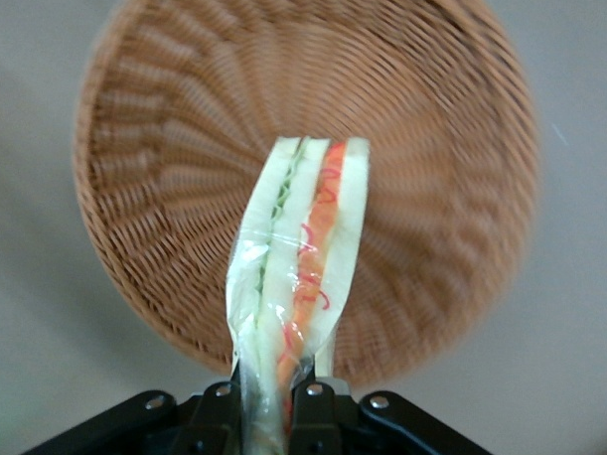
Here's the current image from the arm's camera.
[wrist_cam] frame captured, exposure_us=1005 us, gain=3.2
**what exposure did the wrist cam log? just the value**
1005 us

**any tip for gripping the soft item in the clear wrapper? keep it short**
grip gently, don't squash it

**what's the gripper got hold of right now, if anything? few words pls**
a sandwich in clear wrap

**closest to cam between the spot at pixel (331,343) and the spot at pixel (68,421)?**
The spot at pixel (331,343), I think.

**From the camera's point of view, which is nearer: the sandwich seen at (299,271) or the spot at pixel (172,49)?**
The sandwich seen at (299,271) is closer to the camera.

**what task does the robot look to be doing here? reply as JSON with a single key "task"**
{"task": "placing a wrapped sandwich in a wicker basket"}

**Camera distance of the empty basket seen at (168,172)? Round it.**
About 12 inches from the camera.

